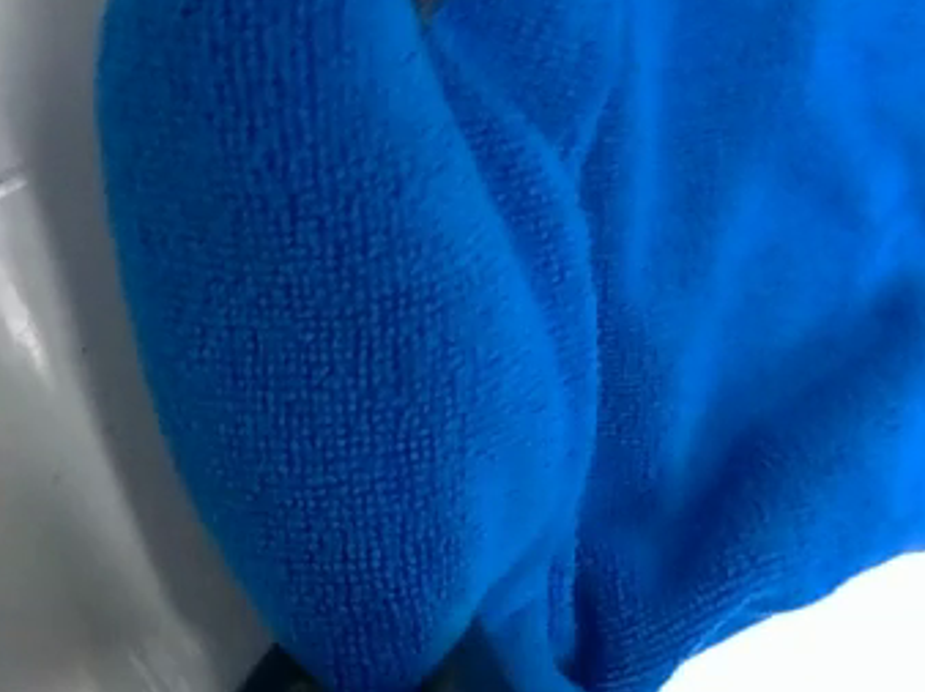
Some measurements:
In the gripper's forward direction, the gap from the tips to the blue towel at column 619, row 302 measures 4 centimeters.
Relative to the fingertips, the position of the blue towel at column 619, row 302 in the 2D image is higher.
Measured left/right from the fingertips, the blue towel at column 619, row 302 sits 4 centimeters to the right.
